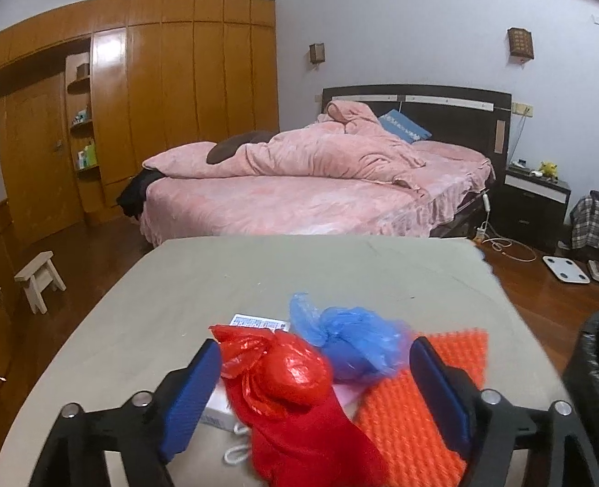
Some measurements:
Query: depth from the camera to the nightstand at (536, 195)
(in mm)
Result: I'd estimate 1283mm.
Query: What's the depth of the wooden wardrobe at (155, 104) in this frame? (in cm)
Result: About 239.5cm from the camera.
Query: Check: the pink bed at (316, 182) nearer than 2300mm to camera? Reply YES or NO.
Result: YES
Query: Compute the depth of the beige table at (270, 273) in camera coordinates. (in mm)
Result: Estimated at 380mm.
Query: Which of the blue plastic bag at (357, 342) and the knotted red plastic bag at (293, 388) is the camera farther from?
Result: The blue plastic bag is the farther one.
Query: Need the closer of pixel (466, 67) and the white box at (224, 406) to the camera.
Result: The white box at (224, 406) is closer to the camera.
